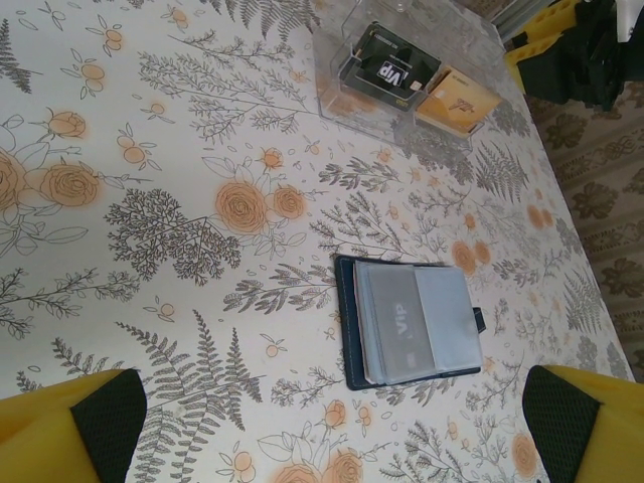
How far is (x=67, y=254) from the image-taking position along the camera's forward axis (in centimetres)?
21.1

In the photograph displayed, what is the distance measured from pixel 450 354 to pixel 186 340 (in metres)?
0.226

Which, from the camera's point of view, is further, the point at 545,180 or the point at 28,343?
the point at 545,180

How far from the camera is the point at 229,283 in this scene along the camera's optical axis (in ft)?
0.857

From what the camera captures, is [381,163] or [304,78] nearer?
[304,78]

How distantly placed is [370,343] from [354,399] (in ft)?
0.140

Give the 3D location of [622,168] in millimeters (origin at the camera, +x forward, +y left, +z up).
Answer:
(654, -501, 124)

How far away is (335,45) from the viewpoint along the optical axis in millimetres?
419

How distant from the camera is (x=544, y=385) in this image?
0.279 ft

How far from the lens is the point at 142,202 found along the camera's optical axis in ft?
0.802

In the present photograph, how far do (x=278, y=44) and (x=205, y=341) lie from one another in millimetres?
278

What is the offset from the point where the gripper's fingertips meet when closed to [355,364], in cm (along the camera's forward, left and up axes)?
(19.9, -2.1, -5.7)

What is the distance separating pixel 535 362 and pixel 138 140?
460mm

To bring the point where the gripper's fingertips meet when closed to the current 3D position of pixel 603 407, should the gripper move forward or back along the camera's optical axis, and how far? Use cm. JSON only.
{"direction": "back", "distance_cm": 2.5}

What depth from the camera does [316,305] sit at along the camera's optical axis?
0.972ft

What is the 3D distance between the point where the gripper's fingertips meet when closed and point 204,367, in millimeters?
164

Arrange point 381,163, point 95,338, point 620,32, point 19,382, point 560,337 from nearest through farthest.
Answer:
1. point 19,382
2. point 95,338
3. point 620,32
4. point 381,163
5. point 560,337

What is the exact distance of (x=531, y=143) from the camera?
660 mm

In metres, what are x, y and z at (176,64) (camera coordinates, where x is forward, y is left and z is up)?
(0.292, 0.112, 0.133)

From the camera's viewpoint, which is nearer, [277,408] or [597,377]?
[597,377]

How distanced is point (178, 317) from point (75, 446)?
17.0 centimetres

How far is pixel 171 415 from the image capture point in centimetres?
21.5

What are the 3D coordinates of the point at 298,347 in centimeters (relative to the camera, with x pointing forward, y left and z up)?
(27.5, 1.9, -7.4)

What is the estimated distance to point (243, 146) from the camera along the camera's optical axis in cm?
30.4

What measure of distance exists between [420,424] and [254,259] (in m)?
0.191

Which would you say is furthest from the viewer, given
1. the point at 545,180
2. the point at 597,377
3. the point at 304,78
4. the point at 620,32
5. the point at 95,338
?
the point at 545,180

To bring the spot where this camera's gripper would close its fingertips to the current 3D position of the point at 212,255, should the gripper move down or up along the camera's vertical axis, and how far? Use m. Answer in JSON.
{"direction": "up", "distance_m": 0.026}
